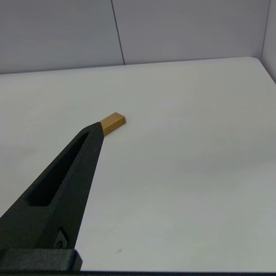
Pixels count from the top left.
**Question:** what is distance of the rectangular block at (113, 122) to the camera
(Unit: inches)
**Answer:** 18.5 in

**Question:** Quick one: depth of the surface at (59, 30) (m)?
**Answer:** 0.654 m

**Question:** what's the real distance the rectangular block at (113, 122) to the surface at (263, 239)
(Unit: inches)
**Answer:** 12.3 in

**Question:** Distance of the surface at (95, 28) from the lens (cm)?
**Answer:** 64.0 cm

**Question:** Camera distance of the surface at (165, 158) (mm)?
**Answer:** 395 mm

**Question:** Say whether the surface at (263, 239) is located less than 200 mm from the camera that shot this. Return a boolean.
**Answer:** false

